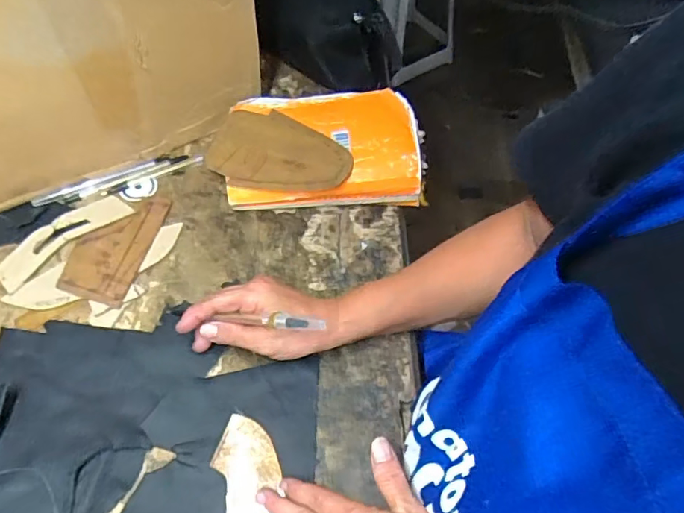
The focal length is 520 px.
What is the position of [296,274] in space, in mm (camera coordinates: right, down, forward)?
(-44, 18, 511)

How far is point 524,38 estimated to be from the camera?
1991 mm

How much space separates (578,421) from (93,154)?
1.694ft

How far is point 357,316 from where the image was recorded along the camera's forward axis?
16.99 inches

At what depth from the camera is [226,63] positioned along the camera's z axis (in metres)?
0.58

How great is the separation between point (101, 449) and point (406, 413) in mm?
244

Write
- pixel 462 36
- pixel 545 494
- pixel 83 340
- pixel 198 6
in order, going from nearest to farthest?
pixel 545 494 < pixel 83 340 < pixel 198 6 < pixel 462 36

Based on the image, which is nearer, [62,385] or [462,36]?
[62,385]

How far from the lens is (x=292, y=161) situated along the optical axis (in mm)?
546

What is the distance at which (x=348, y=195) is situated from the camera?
1.788 ft

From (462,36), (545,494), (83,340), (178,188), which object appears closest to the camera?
(545,494)

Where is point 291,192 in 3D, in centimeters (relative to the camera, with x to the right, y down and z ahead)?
(-5.2, -6.6, 53.8)

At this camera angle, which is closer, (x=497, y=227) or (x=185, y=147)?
(x=497, y=227)

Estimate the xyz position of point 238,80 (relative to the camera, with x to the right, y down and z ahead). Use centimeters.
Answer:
(-11.9, -20.1, 59.9)

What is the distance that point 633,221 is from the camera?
238 millimetres

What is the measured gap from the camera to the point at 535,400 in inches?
10.37

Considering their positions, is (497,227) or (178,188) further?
(178,188)

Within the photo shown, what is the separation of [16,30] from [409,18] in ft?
5.12

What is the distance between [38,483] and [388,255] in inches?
13.78

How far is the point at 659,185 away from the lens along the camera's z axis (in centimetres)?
21.9

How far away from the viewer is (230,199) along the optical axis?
0.54m

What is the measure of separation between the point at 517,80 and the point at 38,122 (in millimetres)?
1835

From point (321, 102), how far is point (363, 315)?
0.27m
